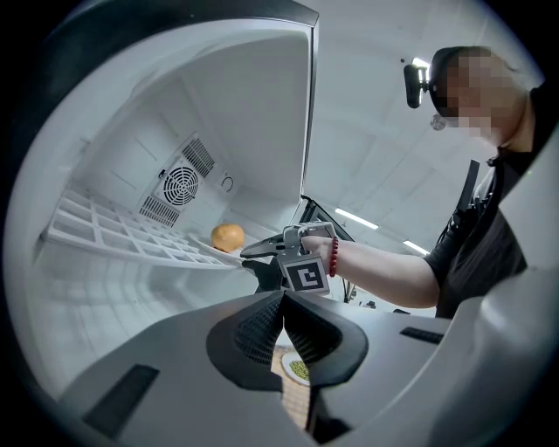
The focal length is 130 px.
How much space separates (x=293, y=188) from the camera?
1.089 ft

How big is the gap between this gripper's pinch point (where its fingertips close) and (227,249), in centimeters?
19.5

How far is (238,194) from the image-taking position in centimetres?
41.8

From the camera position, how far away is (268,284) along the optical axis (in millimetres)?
231

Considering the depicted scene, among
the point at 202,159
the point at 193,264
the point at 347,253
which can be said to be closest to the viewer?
the point at 193,264

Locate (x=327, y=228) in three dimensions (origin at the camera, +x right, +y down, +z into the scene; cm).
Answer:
(9.2, 0.8, 24.9)

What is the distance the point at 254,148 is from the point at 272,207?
0.18 meters

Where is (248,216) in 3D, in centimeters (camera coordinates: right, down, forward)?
(-9.8, -2.3, 39.2)

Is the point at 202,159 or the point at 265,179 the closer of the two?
the point at 202,159

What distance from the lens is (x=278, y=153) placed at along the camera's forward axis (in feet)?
0.80

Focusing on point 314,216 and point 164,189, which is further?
point 314,216

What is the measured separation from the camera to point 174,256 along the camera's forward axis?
0.405 ft

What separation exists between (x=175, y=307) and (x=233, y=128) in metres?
0.42

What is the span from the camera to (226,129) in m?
0.22

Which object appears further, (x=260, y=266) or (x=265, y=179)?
(x=265, y=179)

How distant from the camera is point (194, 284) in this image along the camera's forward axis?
334 millimetres

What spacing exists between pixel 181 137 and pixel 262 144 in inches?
6.26

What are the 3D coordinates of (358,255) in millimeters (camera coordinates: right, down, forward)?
(118, 47, 181)

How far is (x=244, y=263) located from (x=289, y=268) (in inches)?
5.45

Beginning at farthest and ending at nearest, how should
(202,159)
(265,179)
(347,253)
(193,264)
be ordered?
(265,179) → (202,159) → (347,253) → (193,264)

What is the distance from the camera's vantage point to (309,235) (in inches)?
9.60

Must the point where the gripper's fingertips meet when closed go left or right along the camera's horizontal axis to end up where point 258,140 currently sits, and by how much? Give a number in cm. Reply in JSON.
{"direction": "left", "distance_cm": 5.2}

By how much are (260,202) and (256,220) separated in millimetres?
58

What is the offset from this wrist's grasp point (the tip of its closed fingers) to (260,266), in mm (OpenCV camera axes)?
(-49, 33, 149)

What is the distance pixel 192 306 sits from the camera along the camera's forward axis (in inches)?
11.14

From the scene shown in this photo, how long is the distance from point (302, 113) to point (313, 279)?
229mm

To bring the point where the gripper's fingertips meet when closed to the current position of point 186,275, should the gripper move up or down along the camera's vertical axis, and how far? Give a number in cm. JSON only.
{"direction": "down", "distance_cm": 10.2}
